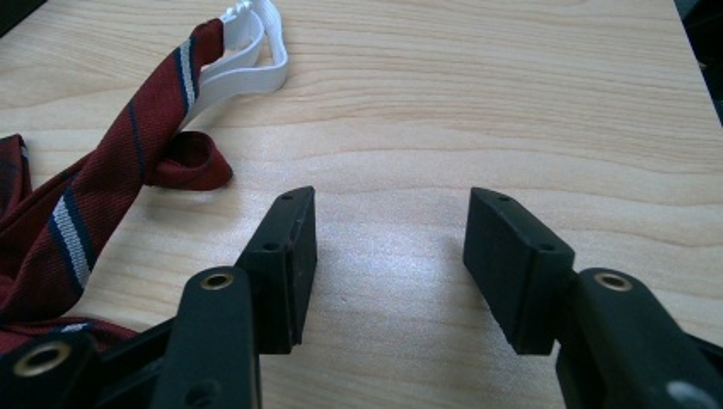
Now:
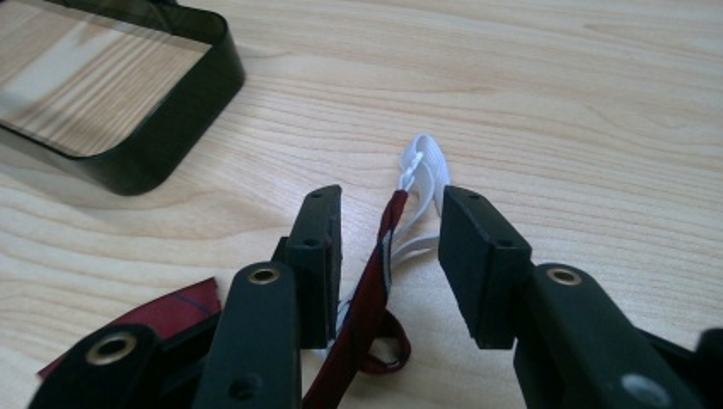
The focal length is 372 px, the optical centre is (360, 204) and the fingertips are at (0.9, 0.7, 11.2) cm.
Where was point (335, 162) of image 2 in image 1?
[174, 34]
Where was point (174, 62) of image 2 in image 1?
out of view
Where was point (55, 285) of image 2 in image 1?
out of view
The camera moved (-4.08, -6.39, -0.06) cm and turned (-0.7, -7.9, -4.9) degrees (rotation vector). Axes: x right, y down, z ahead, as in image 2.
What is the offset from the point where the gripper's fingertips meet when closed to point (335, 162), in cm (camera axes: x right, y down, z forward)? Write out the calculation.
Same point in image 1: (174, 34)
Lens distortion: small
With the camera's turn undone = (174, 34) rotated by (0.7, 7.9, 4.9) degrees = (248, 25)
Parallax in y = 25 - 162 = -137 px
Pixels from centre = 25 - 204 = -179 px
Depth = (focal length * move down - pixels from centre * move ahead) / parallax = (372 * (-6.39) - (-179) * (-0.06)) / (-137) = (-2377.08 - 10.74) / (-137) = -2387.82 / (-137) = 17.4 cm
Right of the camera = (x - centre x) * depth / focal length = (335 - 360) * 17.4 / 372 = -1.2 cm
Down from the camera = (y - centre y) * depth / focal length = (162 - 204) * 17.4 / 372 = -2.0 cm
From the fingertips = (right, down, depth) - fingertips = (-1.2, -2.0, 17.4) - (0.9, 0.7, 11.2) = (-2.1, -2.7, 6.2) cm
If I closed now, would that point be between the fingertips? no
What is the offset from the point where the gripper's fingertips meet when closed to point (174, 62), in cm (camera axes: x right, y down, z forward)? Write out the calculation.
Same point in image 1: out of view, so can't triangulate
Depth ≈ 20.4 cm
Right of the camera ≈ -10.3 cm
Down from the camera ≈ -7.9 cm
From the fingertips = (right, down, depth) - fingertips = (-10.3, -7.9, 20.4) - (0.9, 0.7, 11.2) = (-11.2, -8.6, 9.2) cm
If I closed now, would that point be between the fingertips? no
